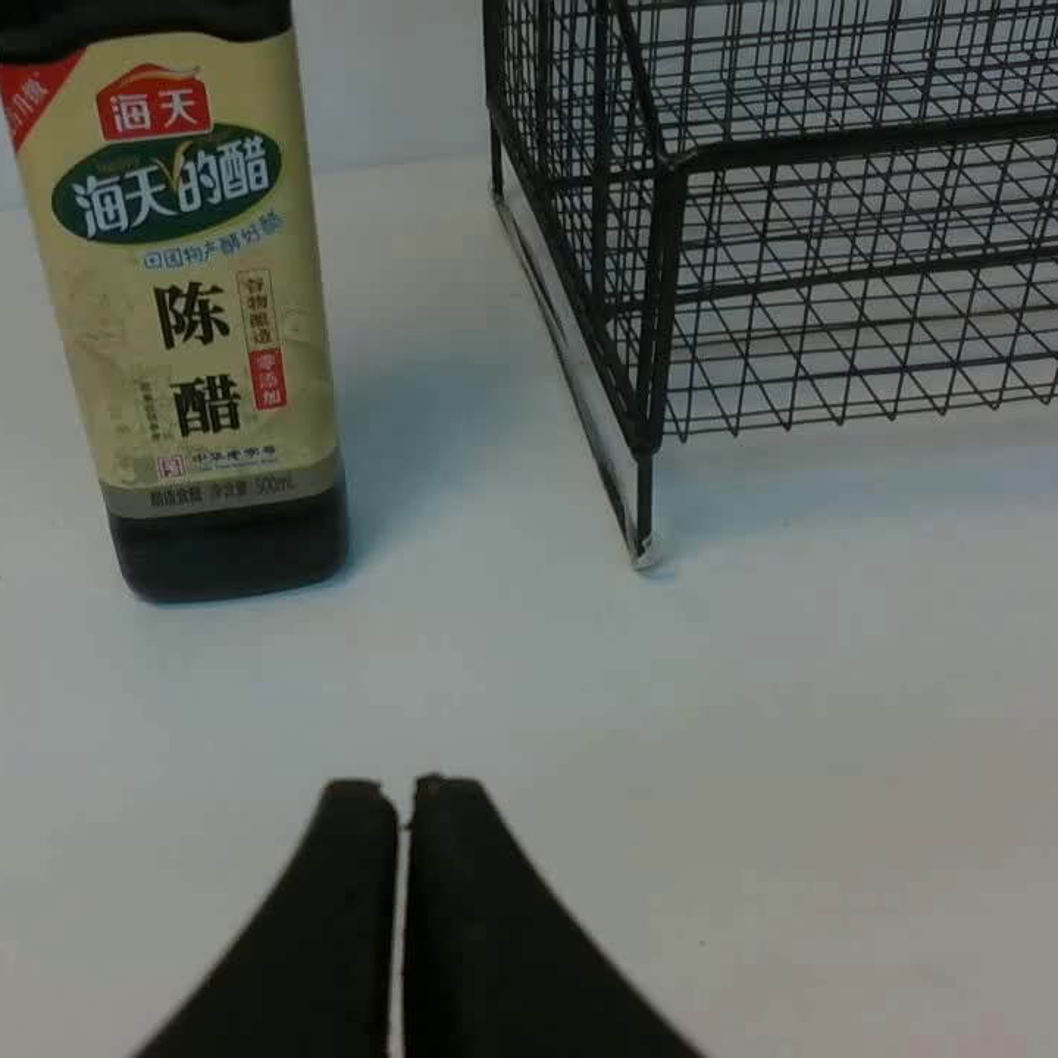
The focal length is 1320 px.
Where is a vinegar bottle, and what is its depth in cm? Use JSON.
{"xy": [143, 83], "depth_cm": 27.4}
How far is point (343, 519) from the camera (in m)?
0.364
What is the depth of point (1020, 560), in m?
0.359
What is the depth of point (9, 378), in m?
0.459
